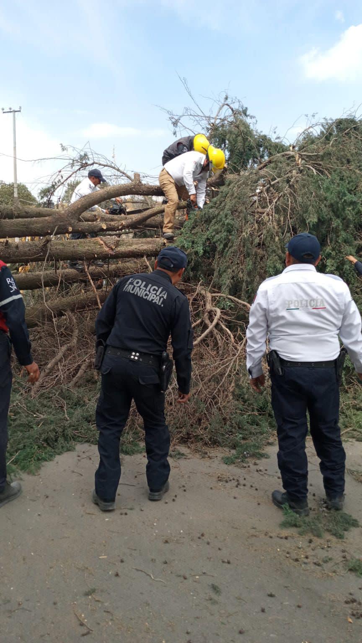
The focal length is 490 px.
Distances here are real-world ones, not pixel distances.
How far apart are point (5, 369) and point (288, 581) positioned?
2332 mm

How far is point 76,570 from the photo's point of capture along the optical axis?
284 cm

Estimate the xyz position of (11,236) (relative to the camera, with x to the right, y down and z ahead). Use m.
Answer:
(-2.27, -1.13, 6.52)

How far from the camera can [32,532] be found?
10.7 ft

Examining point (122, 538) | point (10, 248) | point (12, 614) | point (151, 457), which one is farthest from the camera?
point (10, 248)

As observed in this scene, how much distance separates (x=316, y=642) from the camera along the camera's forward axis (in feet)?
7.63

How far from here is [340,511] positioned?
353 cm

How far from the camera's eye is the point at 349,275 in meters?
6.24

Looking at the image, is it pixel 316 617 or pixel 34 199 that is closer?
pixel 316 617

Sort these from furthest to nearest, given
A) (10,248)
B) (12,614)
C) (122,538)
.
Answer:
(10,248) > (122,538) > (12,614)

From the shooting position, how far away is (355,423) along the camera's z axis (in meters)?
5.24

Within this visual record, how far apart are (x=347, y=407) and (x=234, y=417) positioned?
1.41 metres

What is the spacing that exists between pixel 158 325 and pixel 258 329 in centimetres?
74

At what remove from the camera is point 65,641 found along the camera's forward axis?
2312 millimetres

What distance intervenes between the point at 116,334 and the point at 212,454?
170 centimetres

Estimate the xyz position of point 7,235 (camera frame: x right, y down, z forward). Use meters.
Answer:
(-2.28, -1.14, 6.41)

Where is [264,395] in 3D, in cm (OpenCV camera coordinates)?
(91, 81, 536)

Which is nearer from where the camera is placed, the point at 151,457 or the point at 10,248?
the point at 151,457

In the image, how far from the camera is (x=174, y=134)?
8.33 meters

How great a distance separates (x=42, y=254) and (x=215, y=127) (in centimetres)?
392

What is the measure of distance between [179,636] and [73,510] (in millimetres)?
1429

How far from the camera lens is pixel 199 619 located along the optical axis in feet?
8.13
